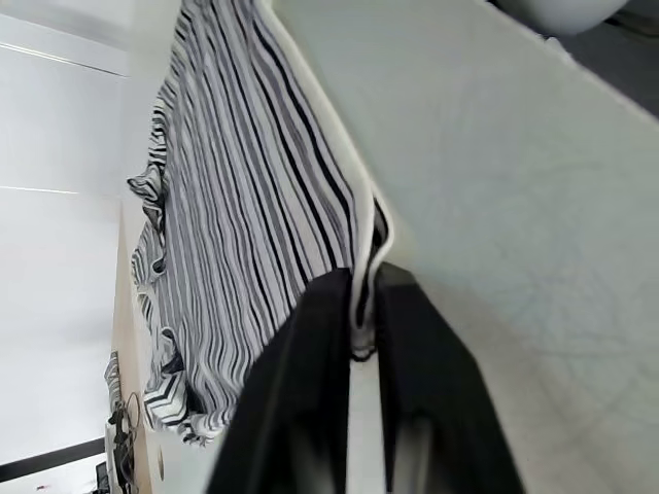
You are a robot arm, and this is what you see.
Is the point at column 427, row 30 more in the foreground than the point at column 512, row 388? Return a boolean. False
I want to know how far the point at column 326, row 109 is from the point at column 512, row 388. 4.8 inches.
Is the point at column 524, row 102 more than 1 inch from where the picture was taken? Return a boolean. True
